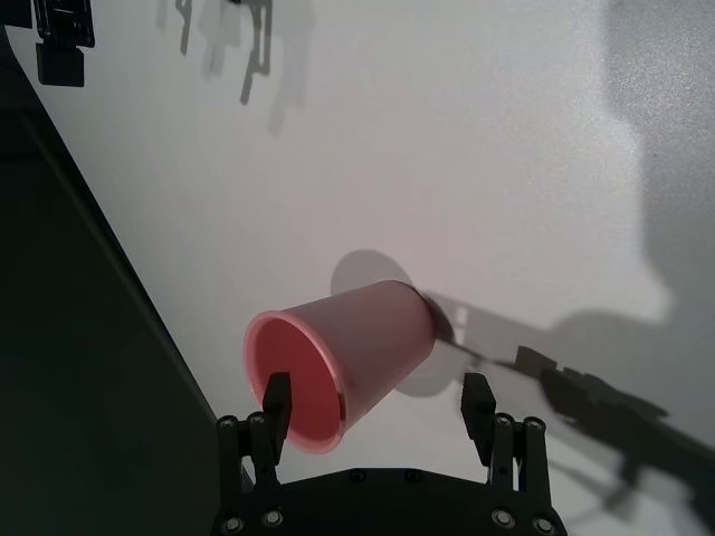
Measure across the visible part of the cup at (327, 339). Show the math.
True span ≈ 5.5 cm
Edge pixels: (296, 307), (382, 396)
Span in the image = √((382 - 296)² + (396 - 307)²) = 124 px
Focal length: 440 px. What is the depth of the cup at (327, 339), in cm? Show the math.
Distance from the camera = focal length · true span / span in the image = 440 · 5.5 / 124 = 19.5 cm
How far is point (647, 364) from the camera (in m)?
0.169
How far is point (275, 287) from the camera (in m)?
0.326
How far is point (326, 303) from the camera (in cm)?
20.2
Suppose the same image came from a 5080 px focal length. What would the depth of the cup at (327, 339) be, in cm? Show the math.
Distance from the camera = focal length · true span / span in the image = 5080 · 5.5 / 124 = 225.3 cm
